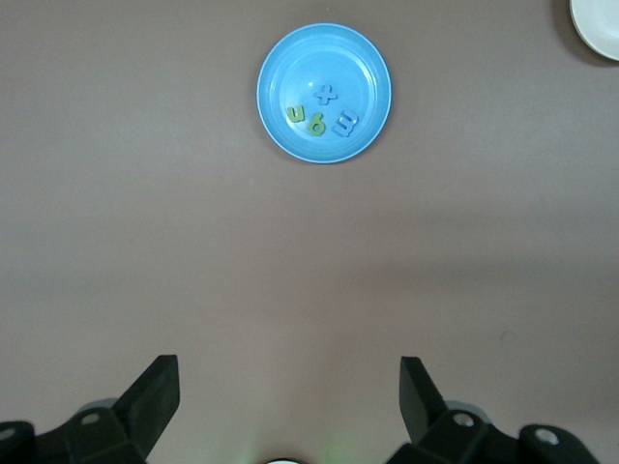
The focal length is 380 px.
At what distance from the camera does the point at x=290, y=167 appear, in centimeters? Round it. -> approx. 60 cm
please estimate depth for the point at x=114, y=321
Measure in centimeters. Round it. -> approx. 65 cm
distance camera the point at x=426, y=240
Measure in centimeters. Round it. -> approx. 61 cm
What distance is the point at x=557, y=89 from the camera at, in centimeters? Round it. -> approx. 57 cm
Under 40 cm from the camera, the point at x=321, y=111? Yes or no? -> no
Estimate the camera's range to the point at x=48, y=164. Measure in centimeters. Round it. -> approx. 60 cm
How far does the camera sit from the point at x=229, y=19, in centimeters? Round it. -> approx. 56 cm
